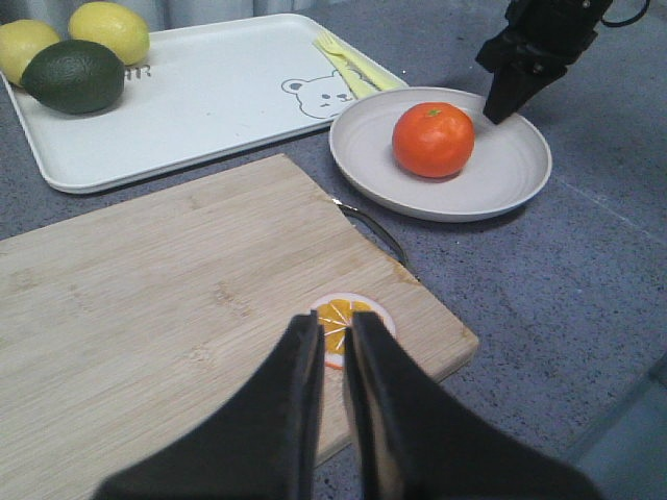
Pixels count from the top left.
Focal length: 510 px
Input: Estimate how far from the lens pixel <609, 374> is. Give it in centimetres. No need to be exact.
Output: 33 cm
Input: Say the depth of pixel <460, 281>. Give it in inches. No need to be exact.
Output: 15 in
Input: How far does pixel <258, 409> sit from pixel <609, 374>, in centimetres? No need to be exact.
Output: 32 cm
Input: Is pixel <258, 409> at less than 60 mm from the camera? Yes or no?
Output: No
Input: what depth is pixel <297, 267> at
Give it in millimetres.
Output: 355 mm
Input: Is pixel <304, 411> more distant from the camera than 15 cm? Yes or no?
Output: No
